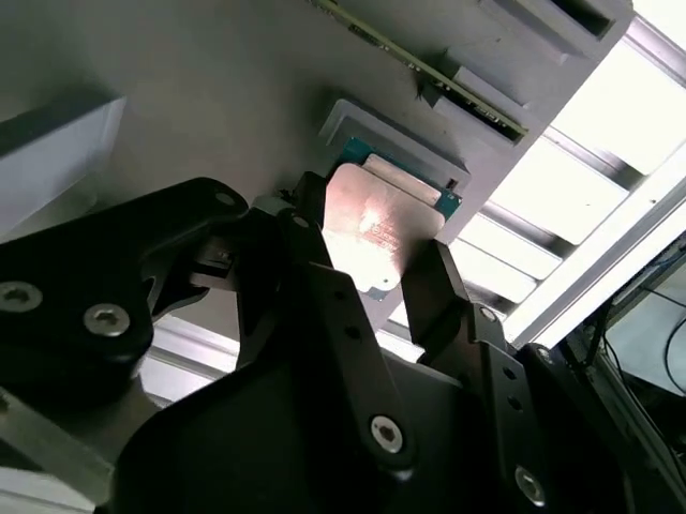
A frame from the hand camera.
depth at the spot at (241, 396) ... 2.6 inches
the spot at (241, 396) to the spot at (59, 41) straight line ... 5.8 inches
viewer distance to the spot at (632, 171) ... 7.0 inches
distance the spot at (404, 416) to the spot at (593, 200) ... 6.3 inches
estimated depth of the spot at (616, 26) ... 4.7 inches
